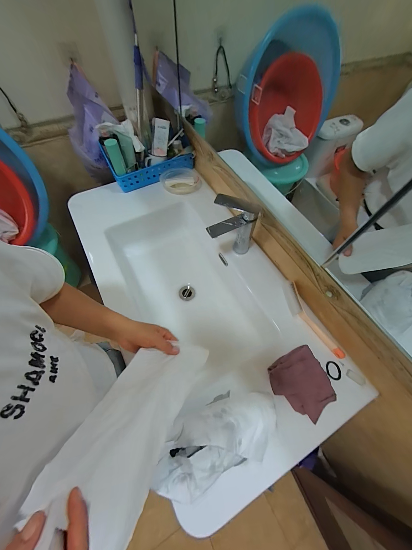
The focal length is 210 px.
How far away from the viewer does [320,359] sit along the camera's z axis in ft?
1.73

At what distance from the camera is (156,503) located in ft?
3.38

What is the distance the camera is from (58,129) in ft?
2.22

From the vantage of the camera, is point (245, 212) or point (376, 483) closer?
point (245, 212)

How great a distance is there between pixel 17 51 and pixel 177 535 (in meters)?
1.81

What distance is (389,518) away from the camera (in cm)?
47.0

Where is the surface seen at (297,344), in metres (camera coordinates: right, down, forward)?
(0.248, 0.187, 0.558)

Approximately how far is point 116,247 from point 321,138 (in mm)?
1307

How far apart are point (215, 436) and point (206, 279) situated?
493 mm

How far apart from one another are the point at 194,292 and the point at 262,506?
1.19 meters

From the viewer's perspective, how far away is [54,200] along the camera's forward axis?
892 mm

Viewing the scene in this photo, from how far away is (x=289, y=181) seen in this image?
3.688ft

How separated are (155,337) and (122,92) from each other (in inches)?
31.57

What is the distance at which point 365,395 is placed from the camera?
0.49 meters

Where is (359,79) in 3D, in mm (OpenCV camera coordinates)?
(882, -1123, 1185)

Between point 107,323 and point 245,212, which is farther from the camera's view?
point 245,212

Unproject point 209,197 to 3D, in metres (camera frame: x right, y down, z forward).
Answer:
(0.014, -0.288, 0.768)

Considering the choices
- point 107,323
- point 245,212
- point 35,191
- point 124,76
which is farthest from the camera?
point 35,191

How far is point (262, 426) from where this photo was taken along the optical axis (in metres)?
0.39

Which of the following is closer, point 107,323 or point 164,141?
point 107,323

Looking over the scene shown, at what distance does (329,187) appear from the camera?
1.43 metres

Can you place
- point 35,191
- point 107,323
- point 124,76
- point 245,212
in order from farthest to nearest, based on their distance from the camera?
point 35,191 > point 124,76 > point 245,212 > point 107,323

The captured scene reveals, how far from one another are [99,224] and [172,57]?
0.55 metres
